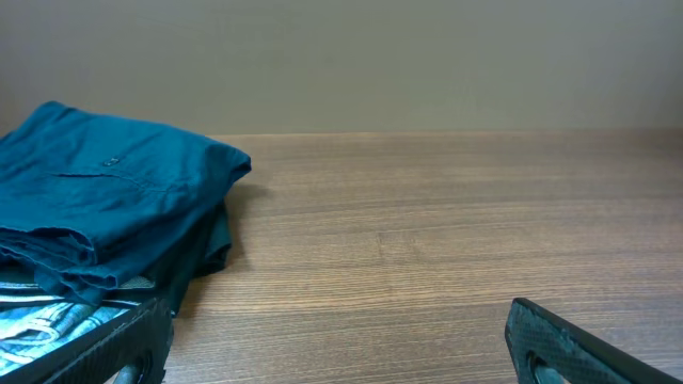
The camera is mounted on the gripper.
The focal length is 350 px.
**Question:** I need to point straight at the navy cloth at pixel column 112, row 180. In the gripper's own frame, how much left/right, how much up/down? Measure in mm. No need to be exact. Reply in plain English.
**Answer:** Move the gripper 206 millimeters left and 53 millimeters down.

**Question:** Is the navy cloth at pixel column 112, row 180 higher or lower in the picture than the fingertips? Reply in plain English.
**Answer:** In the picture, the navy cloth at pixel column 112, row 180 appears higher than the fingertips.

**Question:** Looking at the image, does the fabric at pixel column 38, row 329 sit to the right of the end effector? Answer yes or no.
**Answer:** No.

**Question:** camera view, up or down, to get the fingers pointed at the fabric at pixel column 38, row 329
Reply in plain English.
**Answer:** In the picture, down.

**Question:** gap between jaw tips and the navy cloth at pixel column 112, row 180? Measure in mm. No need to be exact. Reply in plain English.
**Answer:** Roughly 299 millimeters.

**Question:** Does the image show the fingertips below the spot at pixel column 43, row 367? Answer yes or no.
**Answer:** No.

